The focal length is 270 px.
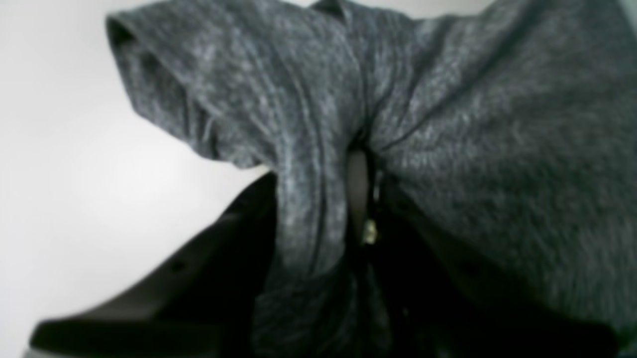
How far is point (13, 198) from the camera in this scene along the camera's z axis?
0.348 feet

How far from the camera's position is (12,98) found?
0.103m

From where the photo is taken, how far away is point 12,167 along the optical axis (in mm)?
105

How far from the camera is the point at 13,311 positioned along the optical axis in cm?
10.9
